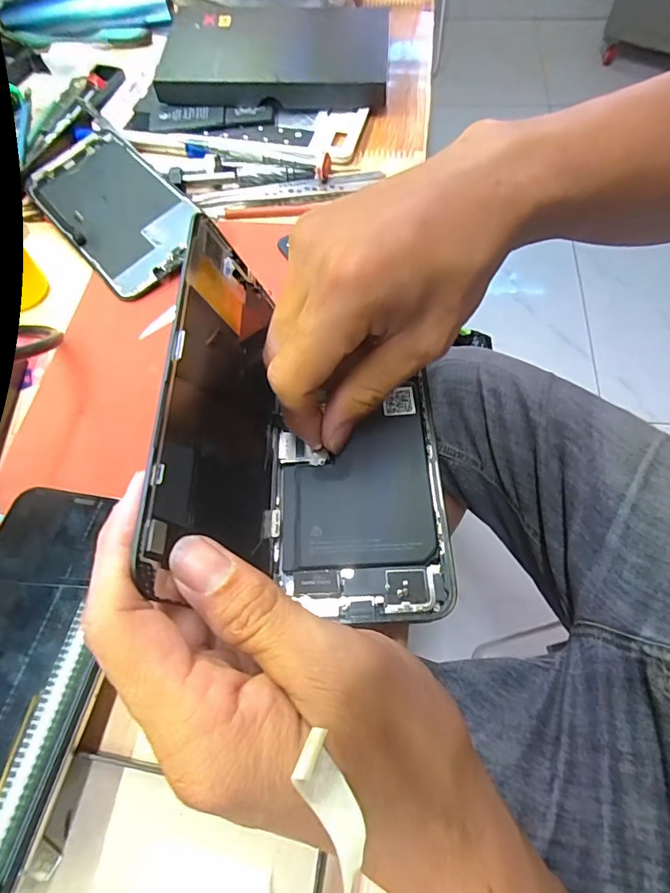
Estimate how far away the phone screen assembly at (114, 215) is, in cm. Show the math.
Edge pixels: (67, 150), (174, 270)
Real size ≈ 10.4 cm
Size in the image = sqrt((174 - 67)^2 + (270 - 150)^2) = 161 px
Focal length ≈ 480 px
Depth = focal length * real size / size in the image = 480 * 10.4 / 161 = 31.0 cm
